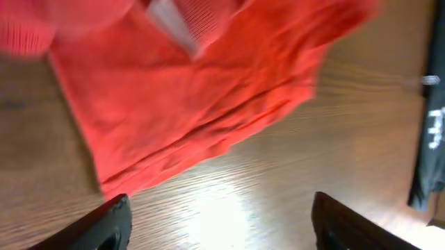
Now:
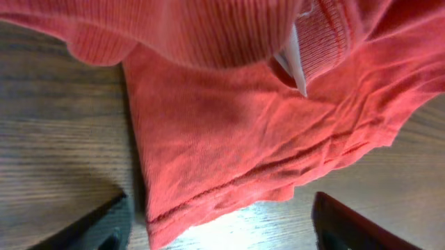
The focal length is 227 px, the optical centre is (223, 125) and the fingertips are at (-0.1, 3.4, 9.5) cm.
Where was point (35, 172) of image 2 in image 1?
out of view
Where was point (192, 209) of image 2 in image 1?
[140, 171]
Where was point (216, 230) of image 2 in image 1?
[170, 192]
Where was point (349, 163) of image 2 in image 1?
[281, 118]
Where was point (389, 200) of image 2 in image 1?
[332, 148]
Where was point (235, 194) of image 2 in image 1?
[177, 155]
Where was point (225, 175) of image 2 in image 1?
[164, 140]
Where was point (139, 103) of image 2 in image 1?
[70, 85]
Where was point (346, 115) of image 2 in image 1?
[260, 77]
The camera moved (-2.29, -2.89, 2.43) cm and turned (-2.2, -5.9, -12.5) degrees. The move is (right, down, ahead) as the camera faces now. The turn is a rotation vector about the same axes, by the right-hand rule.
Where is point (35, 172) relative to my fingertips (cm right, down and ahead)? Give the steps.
Same point in image 1: out of view, so can't triangulate
Depth ≈ 8.0 cm
Right of the camera ≈ -6.8 cm
Down from the camera ≈ 1.7 cm
Offset = (right, down, depth) - fingertips = (-6.8, 1.7, 8.0) - (-0.1, 3.4, 9.5) = (-6.7, -1.7, -1.5) cm
Between the fingers? no
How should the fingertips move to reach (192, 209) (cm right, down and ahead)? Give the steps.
Same point in image 1: (140, 171)
Lens distortion: small
Without the rotation = (140, 171) rotated by (2.2, 5.9, 12.5) degrees = (159, 145)
Disparity in y = 145 - 209 = -64 px
Pixels from centre = 145 - 125 = 20 px
Depth = (focal length · move down - pixels from centre · move ahead) / disparity = (227 · (-2.89) - 20 · 2.43) / (-64) = (-656.03 - 48.6) / (-64) = -704.63 / (-64) = 11.0 cm
Right of the camera = (x - centre x) · depth / focal length = (192 - 223) · 11.0 / 227 = -1.5 cm
Down from the camera = (y - centre y) · depth / focal length = (209 - 125) · 11.0 / 227 = 4.1 cm
Offset = (right, down, depth) - fingertips = (-1.5, 4.1, 11.0) - (-0.1, 3.4, 9.5) = (-1.4, 0.7, 1.5) cm
Between the fingers? maybe
